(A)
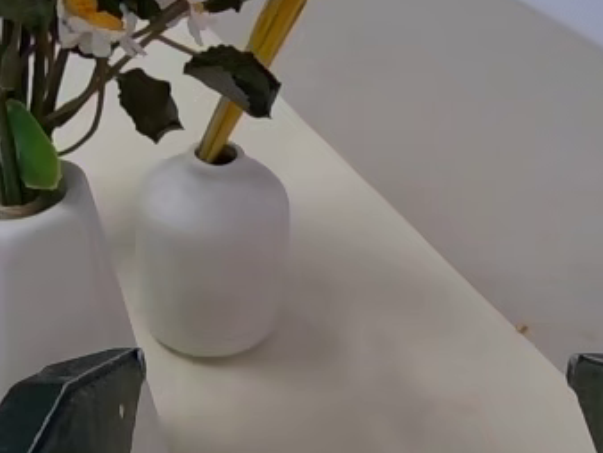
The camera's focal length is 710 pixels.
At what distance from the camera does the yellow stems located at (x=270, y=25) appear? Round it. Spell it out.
twenty-four centimetres
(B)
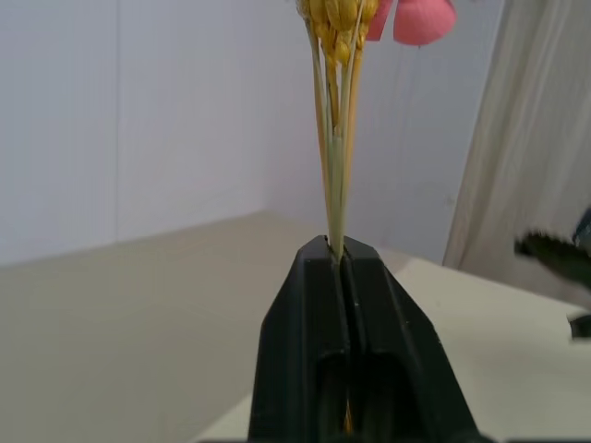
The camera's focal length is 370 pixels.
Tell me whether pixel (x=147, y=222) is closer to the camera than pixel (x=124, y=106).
nope
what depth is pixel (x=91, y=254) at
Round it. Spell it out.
fifty-four centimetres
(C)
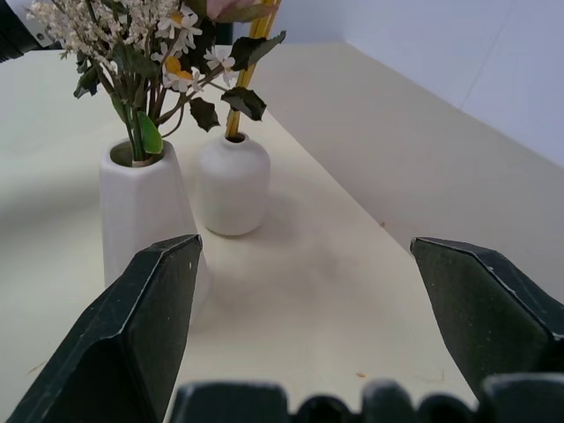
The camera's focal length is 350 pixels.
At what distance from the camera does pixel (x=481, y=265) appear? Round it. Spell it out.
seven centimetres
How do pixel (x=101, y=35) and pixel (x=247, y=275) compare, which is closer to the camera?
pixel (x=101, y=35)
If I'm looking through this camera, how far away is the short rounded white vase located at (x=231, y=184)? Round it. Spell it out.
thirty-one centimetres
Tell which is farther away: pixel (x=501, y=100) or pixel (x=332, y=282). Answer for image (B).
pixel (x=501, y=100)
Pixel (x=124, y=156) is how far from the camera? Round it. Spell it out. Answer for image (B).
fifty-five centimetres
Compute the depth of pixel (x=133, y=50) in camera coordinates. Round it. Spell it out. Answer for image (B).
fifty-two centimetres
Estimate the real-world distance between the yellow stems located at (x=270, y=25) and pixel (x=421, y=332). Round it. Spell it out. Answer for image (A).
twenty centimetres
